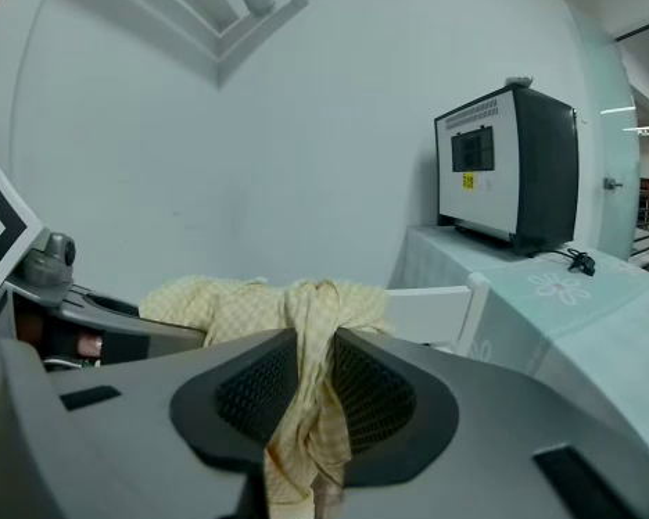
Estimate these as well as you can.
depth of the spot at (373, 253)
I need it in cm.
105.8
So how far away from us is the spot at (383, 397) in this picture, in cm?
7.4
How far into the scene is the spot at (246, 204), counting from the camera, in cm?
103.5
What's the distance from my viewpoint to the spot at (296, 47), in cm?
72.7
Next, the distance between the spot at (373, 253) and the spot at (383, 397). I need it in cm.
101.4
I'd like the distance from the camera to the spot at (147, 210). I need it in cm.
56.4
